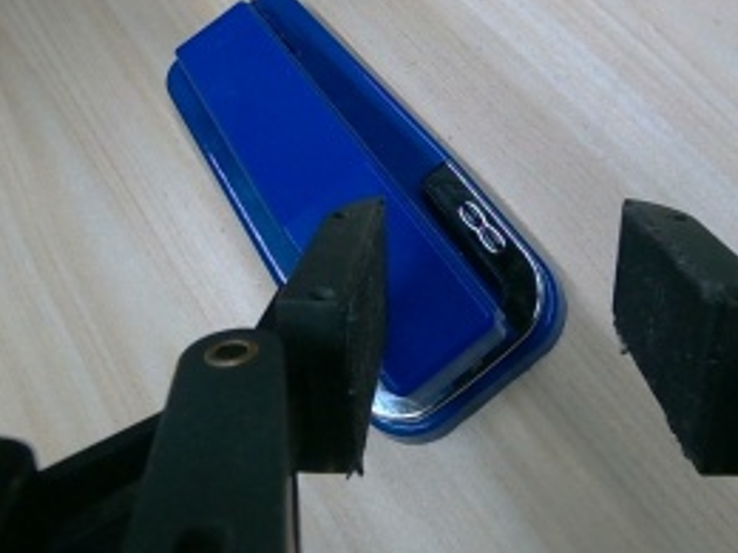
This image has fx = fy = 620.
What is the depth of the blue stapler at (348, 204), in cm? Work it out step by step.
Real span ≈ 12.3 cm
Endpoints: (208, 29), (497, 390)
Apparent span = √((497 − 208)² + (390 − 29)²) = 462 px
Depth = focal length × real span ÷ apparent span = 620 × 12.3 ÷ 462 = 16.5 cm
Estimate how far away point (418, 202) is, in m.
0.153
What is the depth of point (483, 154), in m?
0.173
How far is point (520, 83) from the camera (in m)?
0.178
